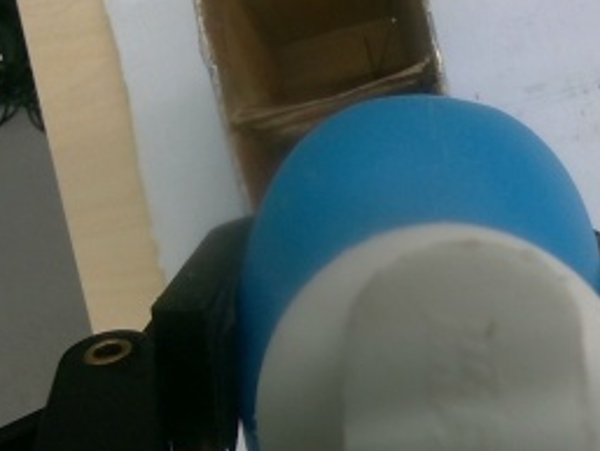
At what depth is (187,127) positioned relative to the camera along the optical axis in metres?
0.433

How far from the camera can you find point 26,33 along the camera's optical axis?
477 millimetres

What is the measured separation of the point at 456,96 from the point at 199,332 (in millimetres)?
355

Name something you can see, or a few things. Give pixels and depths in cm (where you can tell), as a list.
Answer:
- bottle (416, 185)
- white cap (440, 368)
- box (316, 36): 39.7 cm

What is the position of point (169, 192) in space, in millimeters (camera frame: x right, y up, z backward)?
(-108, 28, -438)

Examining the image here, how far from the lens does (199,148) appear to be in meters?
0.431

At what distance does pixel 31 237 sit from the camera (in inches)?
48.26

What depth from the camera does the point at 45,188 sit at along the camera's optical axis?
121.4 cm

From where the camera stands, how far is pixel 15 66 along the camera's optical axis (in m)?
1.162

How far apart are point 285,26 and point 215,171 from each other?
0.427 feet

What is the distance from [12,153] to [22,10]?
2.808 feet

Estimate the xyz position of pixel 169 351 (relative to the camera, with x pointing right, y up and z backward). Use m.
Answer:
(-0.019, -0.018, -0.076)

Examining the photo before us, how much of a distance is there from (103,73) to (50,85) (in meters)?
0.053

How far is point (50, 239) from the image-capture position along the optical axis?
121.6 centimetres

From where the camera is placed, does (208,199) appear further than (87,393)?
Yes

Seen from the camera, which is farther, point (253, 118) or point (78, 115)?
point (78, 115)

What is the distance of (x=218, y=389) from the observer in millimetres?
78

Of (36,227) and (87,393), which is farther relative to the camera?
(36,227)
